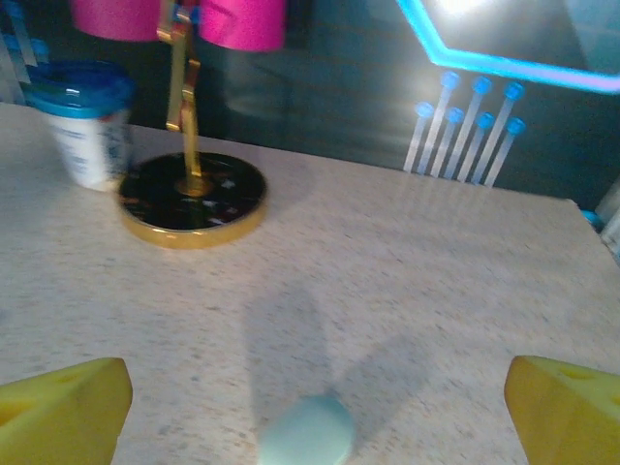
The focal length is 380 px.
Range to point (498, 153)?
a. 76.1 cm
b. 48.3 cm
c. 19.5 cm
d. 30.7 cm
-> b.
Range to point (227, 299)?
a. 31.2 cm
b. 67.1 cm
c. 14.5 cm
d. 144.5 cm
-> a.
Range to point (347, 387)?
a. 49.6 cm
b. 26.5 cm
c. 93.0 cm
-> b.
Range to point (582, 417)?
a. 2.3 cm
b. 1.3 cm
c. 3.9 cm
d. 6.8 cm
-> d.
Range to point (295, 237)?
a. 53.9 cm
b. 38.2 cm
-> b.
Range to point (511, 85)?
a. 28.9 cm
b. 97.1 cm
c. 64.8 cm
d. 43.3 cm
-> d.
